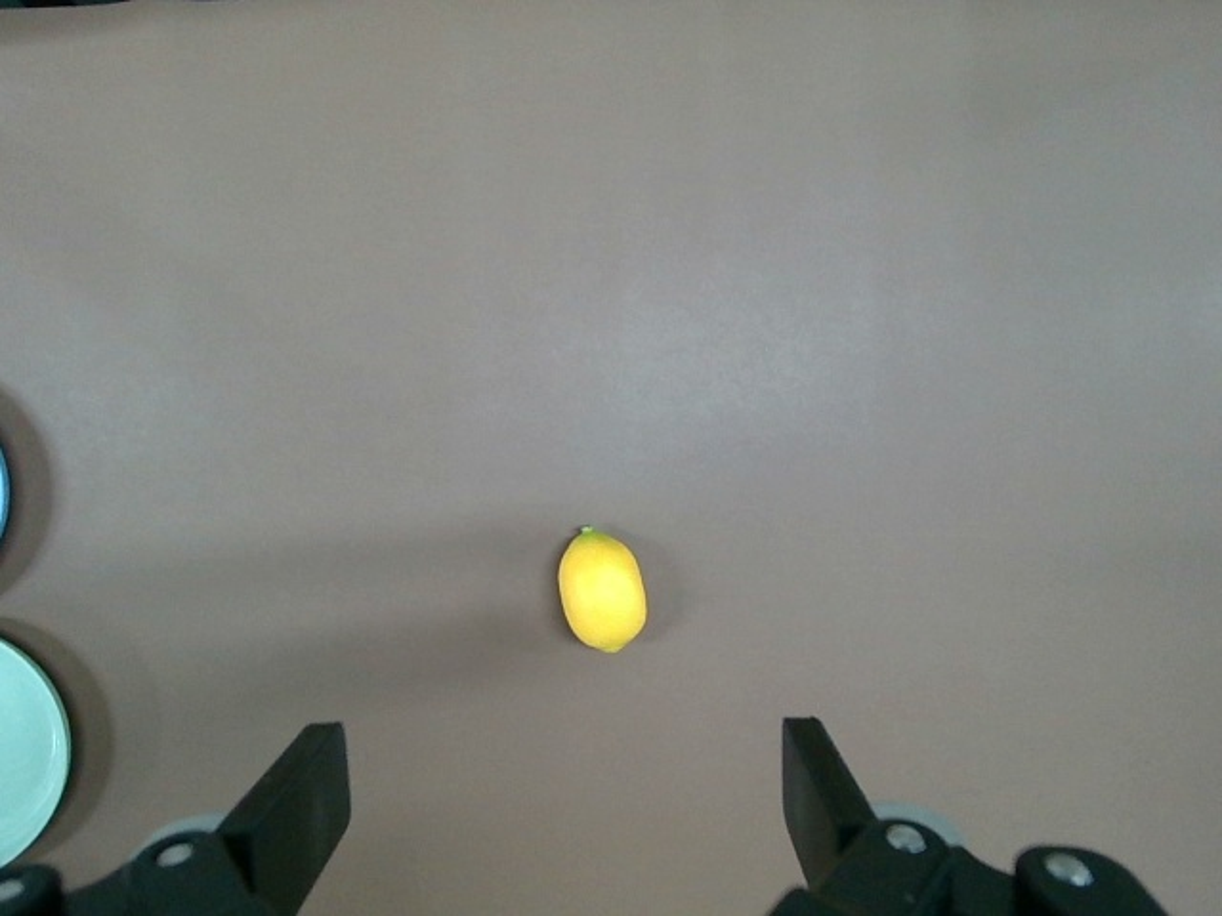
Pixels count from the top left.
**Question:** How far is the lemon from me, looking through this camera (mm)? Just the number.
**Answer:** 526

**Question:** Would you mind estimating how wide the lemon is (mm)? Just the number.
**Answer:** 60

**Question:** Kindly provide the distance between the lemon located at x=600, y=573 and the plate located at x=35, y=739. (in mm) Just the number.
**Answer:** 438

**Question:** Length of the lemon (longest side) (mm)? Just the number.
**Answer:** 89

